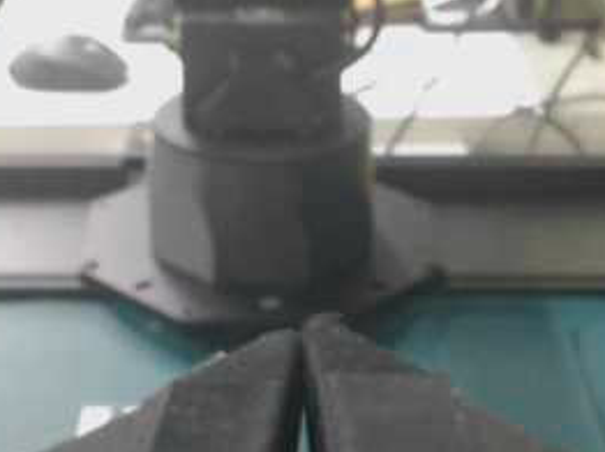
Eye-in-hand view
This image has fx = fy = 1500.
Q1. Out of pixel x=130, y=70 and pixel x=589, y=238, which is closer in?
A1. Of pixel x=130, y=70 and pixel x=589, y=238, the one in front from the camera's view is pixel x=589, y=238.

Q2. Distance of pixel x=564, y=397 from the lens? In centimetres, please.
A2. The depth of pixel x=564, y=397 is 66.3 cm.

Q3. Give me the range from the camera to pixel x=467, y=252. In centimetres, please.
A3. The camera is separated from pixel x=467, y=252 by 80.0 cm.

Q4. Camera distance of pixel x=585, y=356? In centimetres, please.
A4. The range from the camera to pixel x=585, y=356 is 69.6 cm.

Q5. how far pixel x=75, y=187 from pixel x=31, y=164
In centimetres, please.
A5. Measured in 3D, the distance from pixel x=75, y=187 to pixel x=31, y=164 is 2.9 cm.

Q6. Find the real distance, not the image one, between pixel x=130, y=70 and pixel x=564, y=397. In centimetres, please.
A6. Measured in 3D, the distance from pixel x=130, y=70 to pixel x=564, y=397 is 76.5 cm.

